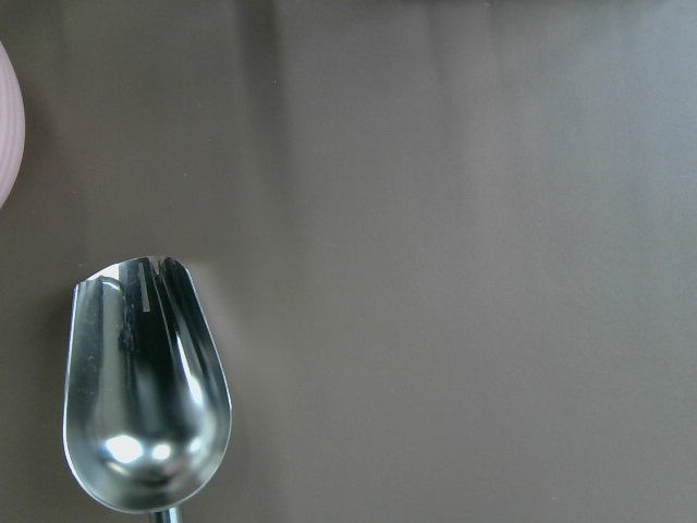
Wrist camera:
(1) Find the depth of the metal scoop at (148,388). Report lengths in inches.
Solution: It's about 11.8 in away.
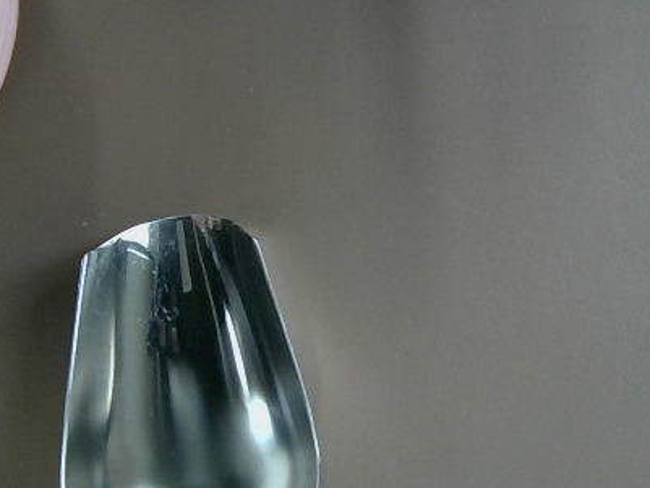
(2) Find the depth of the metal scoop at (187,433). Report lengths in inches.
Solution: It's about 11.4 in away.
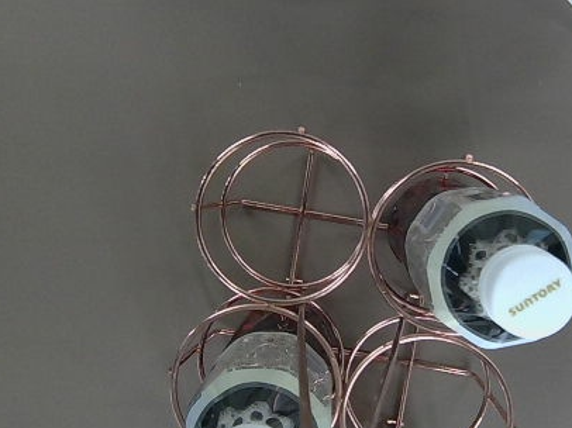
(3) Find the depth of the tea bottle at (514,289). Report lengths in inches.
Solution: It's about 8.4 in away.
